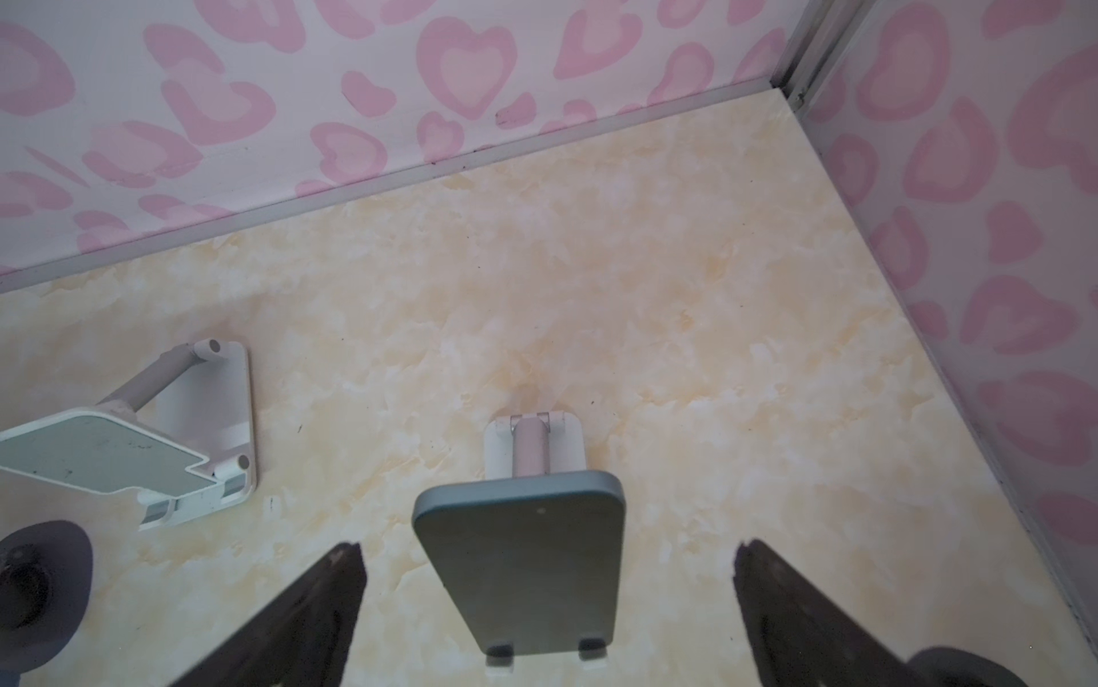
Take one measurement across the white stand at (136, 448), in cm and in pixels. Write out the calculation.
Physical size ≈ 8.6 cm
Endpoints: (116, 390), (162, 525)
Apparent size = √((162 − 116)² + (525 − 390)²) = 143 px
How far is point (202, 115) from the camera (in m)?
0.273
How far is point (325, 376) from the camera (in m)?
0.282
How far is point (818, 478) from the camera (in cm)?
24.9
